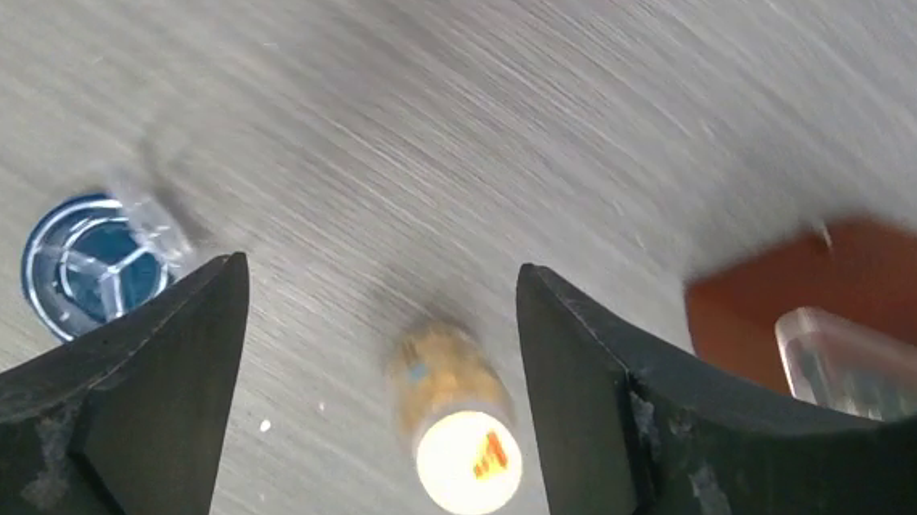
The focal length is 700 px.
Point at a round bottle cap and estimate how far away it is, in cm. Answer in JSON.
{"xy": [468, 461], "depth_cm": 25.0}
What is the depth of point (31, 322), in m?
0.33
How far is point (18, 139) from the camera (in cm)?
31.7
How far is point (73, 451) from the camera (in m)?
0.07
